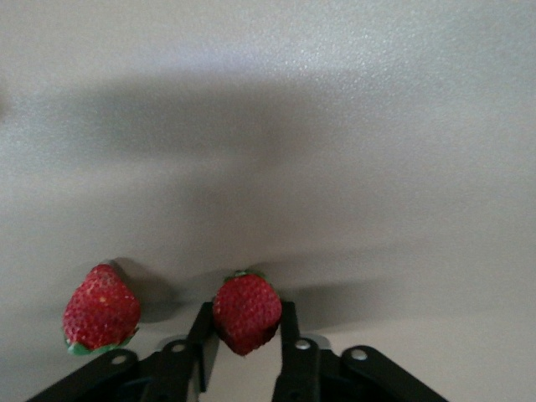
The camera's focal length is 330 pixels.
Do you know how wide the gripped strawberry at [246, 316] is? about 1.2 inches
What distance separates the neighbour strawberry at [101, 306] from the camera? about 5.4 inches
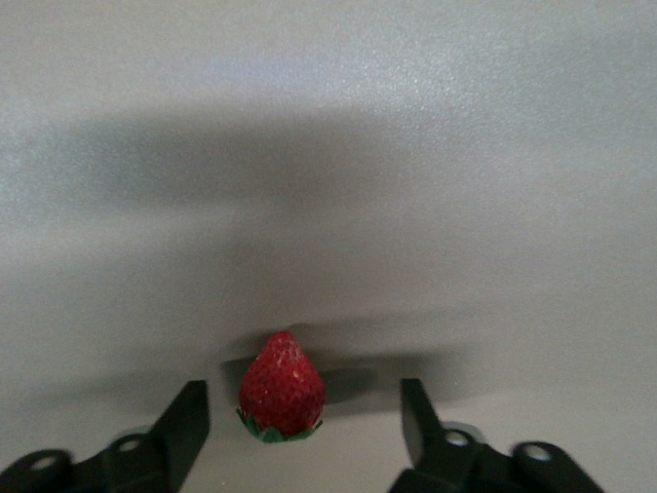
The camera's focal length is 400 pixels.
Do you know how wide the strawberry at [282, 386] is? about 1.2 inches
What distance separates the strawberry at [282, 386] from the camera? about 5.4 inches
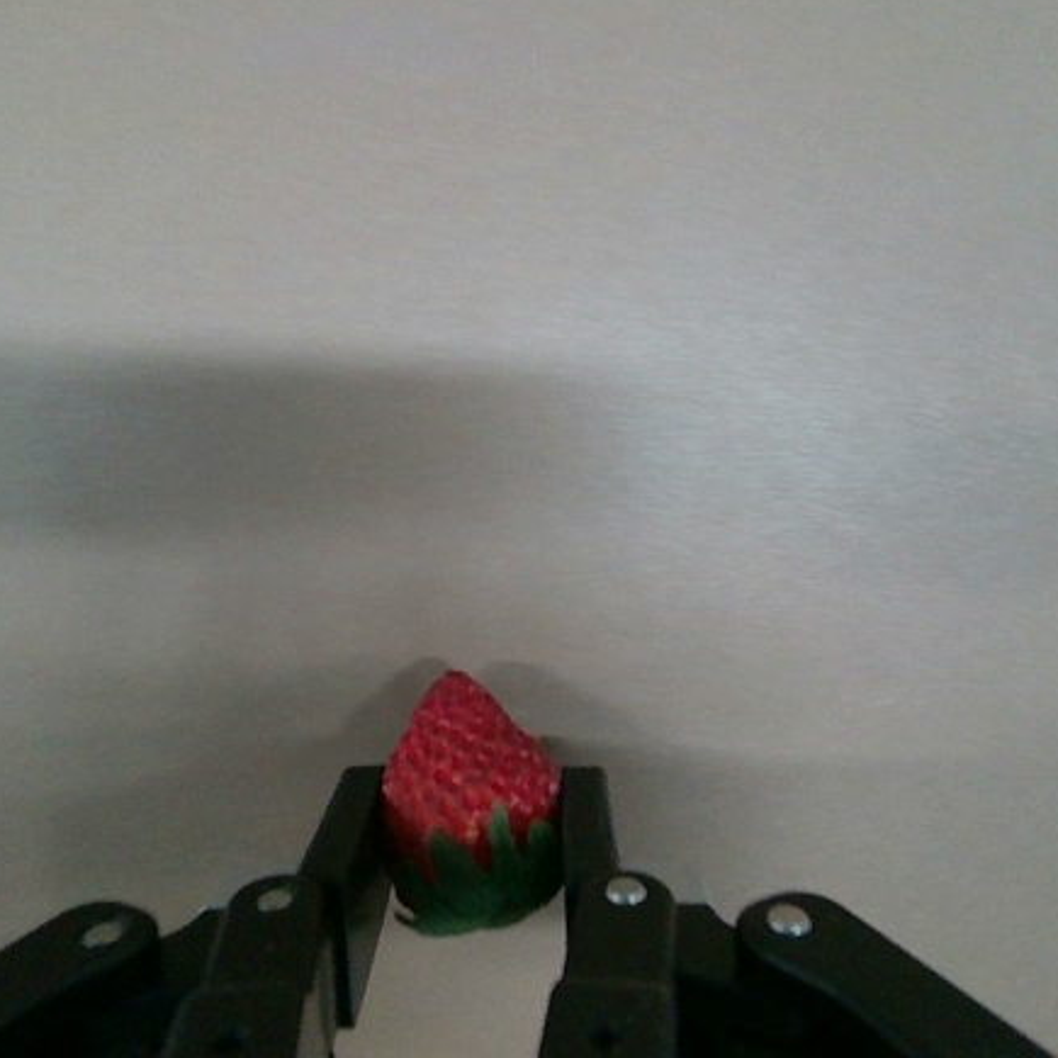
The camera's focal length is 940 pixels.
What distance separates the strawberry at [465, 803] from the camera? about 5.6 inches
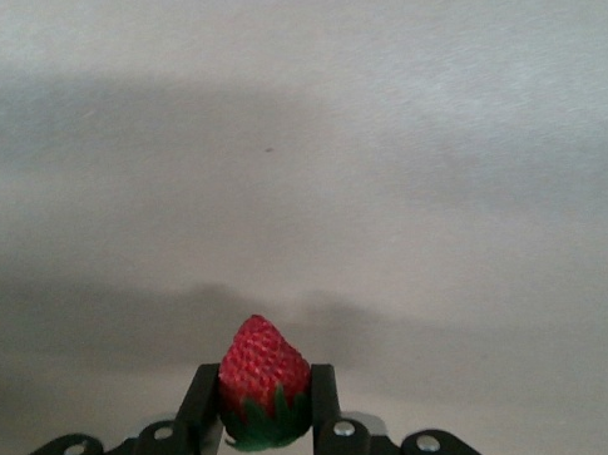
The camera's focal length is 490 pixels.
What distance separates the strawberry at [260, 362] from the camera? about 5.7 inches
